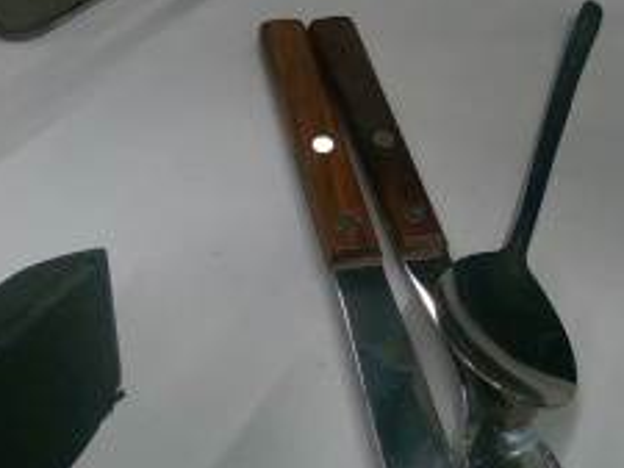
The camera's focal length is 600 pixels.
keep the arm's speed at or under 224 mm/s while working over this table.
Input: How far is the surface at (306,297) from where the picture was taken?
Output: 5.9 inches
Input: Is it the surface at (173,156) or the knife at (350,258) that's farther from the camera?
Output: The surface at (173,156)
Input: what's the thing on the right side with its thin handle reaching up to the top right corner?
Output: a dark, shiny spoon
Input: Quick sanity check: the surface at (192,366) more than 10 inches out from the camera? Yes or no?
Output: No
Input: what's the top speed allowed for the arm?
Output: the arm can go up to 224 mm/s.
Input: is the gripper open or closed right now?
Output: it looks open.
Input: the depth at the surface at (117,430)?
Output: 5.0 inches
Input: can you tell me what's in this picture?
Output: two wooden-handled utensils, at least one with a flat knife-like blade, lie on a pale surface beside a dark metal spoon, with a dark wedge shape at the left edge.
